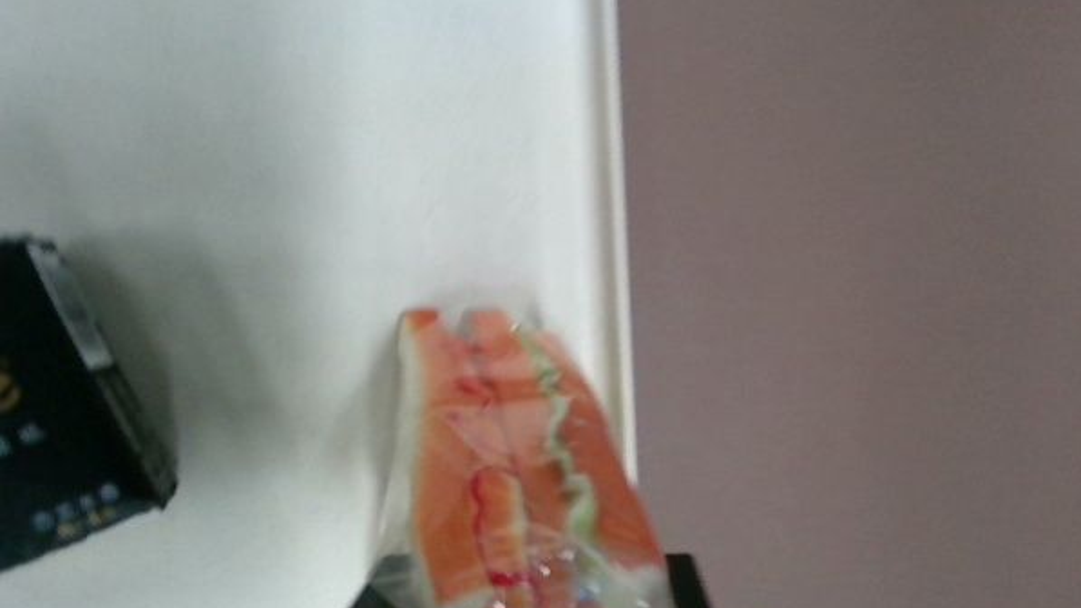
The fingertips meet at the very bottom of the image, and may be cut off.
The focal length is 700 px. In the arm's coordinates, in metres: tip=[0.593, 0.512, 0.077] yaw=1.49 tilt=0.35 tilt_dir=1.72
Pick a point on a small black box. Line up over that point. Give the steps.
Small black box: pixel (73, 404)
Going straight down, the gripper lands at: (543, 580)
Gap right in the image ≈ -0.101 m
Gap up in the image ≈ 0.040 m
Image right, in the arm's axes = (cos(yaw), sin(yaw)) = (cos(1.49), sin(1.49)) = (0.081, 0.997)
Image up, in the arm's axes = (-sin(yaw), cos(yaw)) = (-0.997, 0.081)
Move = gap right × image right + gap up × image up = -0.101 × (0.081, 0.997) + 0.040 × (-0.997, 0.081) = (-0.048, -0.097) m
Target = tip + move = (0.593, 0.512) + (-0.048, -0.097) = (0.545, 0.415) m
Length of the move = √((-0.048)² + (-0.097)²) = 0.108 m
Lined up already (within 0.02 m)? 0.108 ≥ 0.02, so no
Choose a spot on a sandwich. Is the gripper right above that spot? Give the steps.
Sandwich: pixel (516, 523)
Going straight down, the gripper lands at: (543, 580)
Gap right in the image ≈ -0.010 m
Gap up in the image ≈ 0.019 m
Image right, in the arm's axes = (cos(yaw), sin(yaw)) = (cos(1.49), sin(1.49)) = (0.081, 0.997)
Image up, in the arm's axes = (-sin(yaw), cos(yaw)) = (-0.997, 0.081)
Move = gap right × image right + gap up × image up = -0.010 × (0.081, 0.997) + 0.019 × (-0.997, 0.081) = (-0.020, -0.008) m
Target = tip + move = (0.593, 0.512) + (-0.020, -0.008) = (0.573, 0.504) m
Length of the move = √((-0.020)² + (-0.008)²) = 0.022 m
Lined up (within 0.02 m)? 0.022 ≥ 0.02, so no
